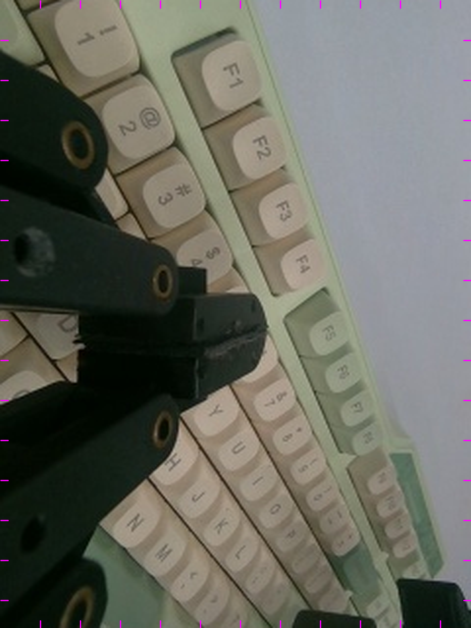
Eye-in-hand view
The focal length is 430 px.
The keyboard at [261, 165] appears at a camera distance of 112 mm.
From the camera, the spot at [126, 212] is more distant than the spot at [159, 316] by 28 mm.
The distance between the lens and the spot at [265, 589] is 180 mm.
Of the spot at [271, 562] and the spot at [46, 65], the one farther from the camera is the spot at [271, 562].
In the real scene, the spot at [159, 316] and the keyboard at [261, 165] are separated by 57 mm, point to point.
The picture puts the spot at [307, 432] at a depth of 157 mm.
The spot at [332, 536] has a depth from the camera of 190 mm.
